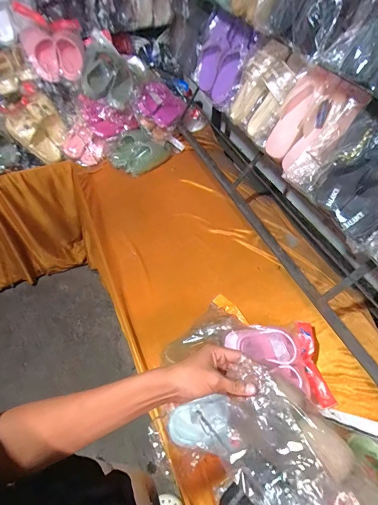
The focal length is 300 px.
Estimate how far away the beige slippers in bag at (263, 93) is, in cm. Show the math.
Edge pixels: (286, 46), (242, 130)
True size ≈ 25.8 cm
Size in the image = √((286 - 242)² + (130 - 46)²) = 95 px
Distance from the camera = focal length · true size / size in the image = 300 · 25.8 / 95 = 81.5 cm
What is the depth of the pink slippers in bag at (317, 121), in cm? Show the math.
Edge pixels: (347, 80), (286, 180)
True size ≈ 26.3 cm
Size in the image = √((347 - 286)² + (180 - 80)²) = 117 px
Distance from the camera = focal length · true size / size in the image = 300 · 26.3 / 117 = 67.4 cm
